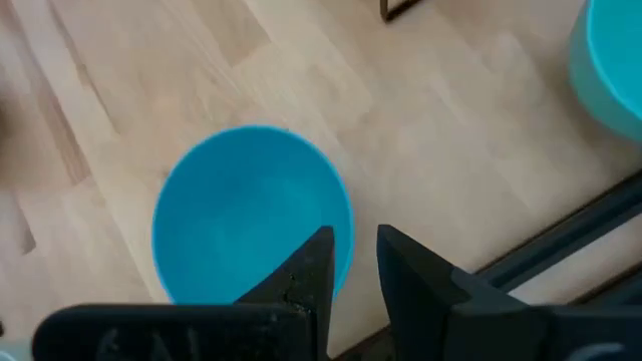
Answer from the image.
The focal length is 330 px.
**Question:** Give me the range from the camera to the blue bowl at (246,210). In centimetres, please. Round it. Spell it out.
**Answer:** Twenty-nine centimetres

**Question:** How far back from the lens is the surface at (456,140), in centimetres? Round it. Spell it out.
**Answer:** Twenty-eight centimetres

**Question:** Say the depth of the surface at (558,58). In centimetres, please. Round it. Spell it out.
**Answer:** Twenty-seven centimetres

